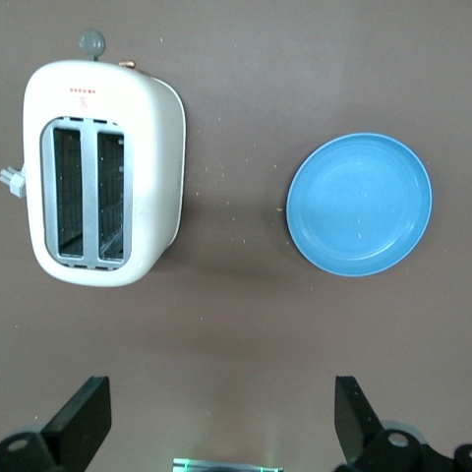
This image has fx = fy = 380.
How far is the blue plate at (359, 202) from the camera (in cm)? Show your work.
True size ≈ 19.6 cm
Edge pixels: (287, 204), (431, 204)
Size in the image = 431 - 287 = 144 px
Depth = focal length · true size / size in the image = 380 · 19.6 / 144 = 51.7 cm
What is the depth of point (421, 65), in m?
0.49
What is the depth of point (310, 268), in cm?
56.7
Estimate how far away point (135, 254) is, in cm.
38.5
